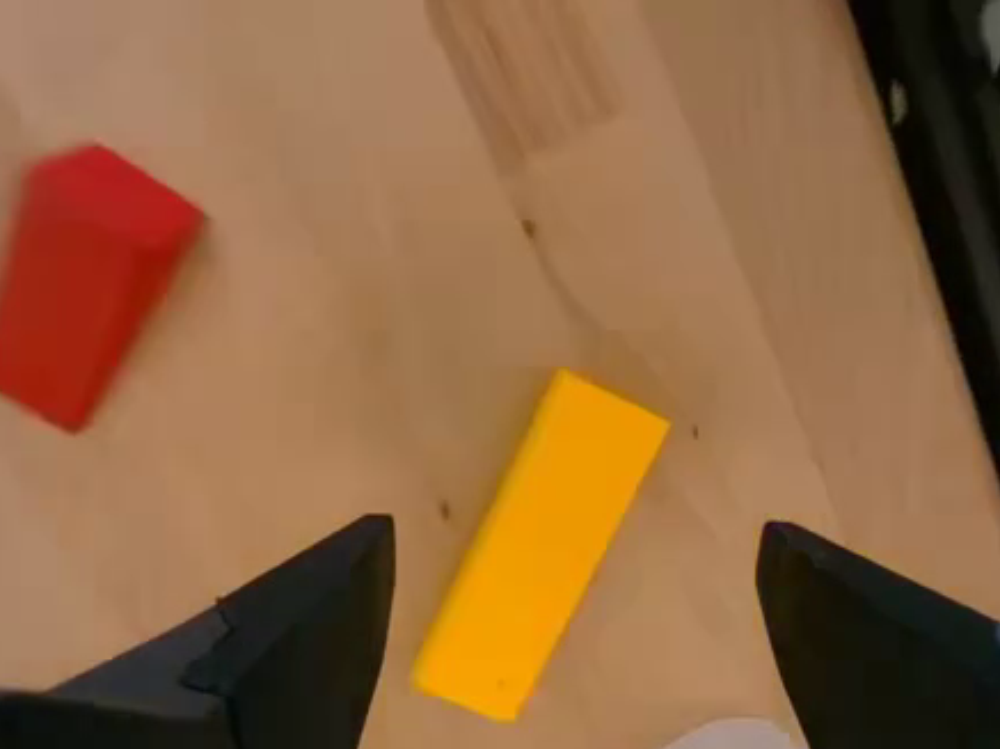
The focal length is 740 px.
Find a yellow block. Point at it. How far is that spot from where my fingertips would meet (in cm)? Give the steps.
Where the fingertips would meet: pixel (572, 548), depth ≈ 11.0 cm
Yellow block: pixel (543, 543), depth ≈ 19.4 cm
Forward = object depth - fingertip depth = 19.4 - 11.0 = 8.4 cm
Right of the fingertips ≈ 0.0 cm
Down from the fingertips ≈ 1.4 cm
Straight-line distance = √(forward² + right² + down²) = √(8.4² + 0.0² + 1.4²) = 8.5 cm
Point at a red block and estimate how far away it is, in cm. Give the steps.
Location: (83, 280)
Edge pixels: (2, 393), (134, 166)
Size in pixels = √((134 - 2)² + (393 - 166)²) = 263 px
Actual size ≈ 6.5 cm
Depth = focal length · actual size / size in pixels = 740 · 6.5 / 263 = 18.3 cm
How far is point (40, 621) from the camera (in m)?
0.199
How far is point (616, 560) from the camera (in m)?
0.212
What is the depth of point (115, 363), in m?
0.182
